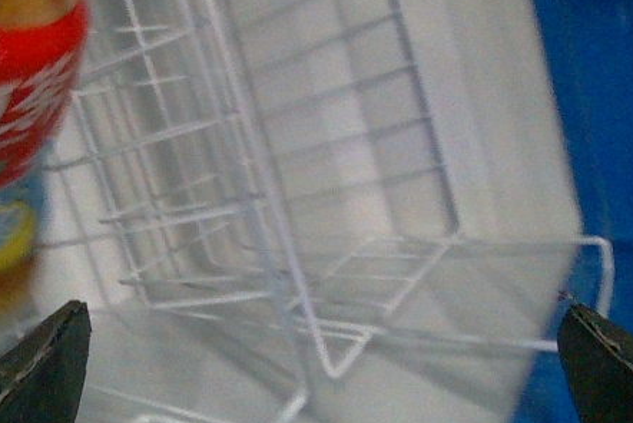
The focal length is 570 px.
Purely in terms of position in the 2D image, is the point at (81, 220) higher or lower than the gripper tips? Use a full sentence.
In the 2D image, the point at (81, 220) appears higher than the gripper tips.
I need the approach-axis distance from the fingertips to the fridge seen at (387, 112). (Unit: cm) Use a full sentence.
Along the tool axis, the fridge seen at (387, 112) sits beyond the tool tip by 32.7 cm.
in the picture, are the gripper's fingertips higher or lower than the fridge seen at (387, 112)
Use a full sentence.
The gripper's fingertips are lower in the picture.
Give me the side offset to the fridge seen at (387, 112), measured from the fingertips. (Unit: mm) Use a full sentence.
To line the gripper up with the fridge seen at (387, 112), it needs to move 78 mm right.
